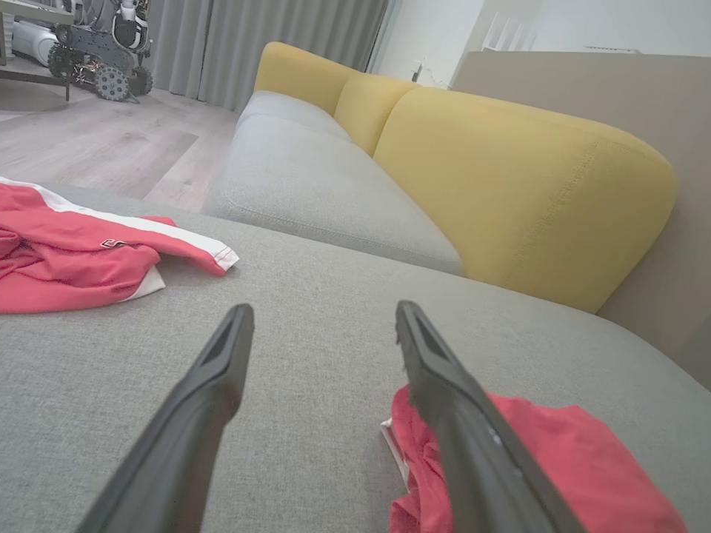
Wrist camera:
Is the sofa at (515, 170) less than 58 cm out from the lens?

No

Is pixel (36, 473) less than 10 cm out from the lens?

No

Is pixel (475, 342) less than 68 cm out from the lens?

Yes

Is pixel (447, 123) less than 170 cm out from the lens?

Yes

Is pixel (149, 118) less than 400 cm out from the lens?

Yes

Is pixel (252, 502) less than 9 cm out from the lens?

No

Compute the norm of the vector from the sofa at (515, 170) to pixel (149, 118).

224.5 cm

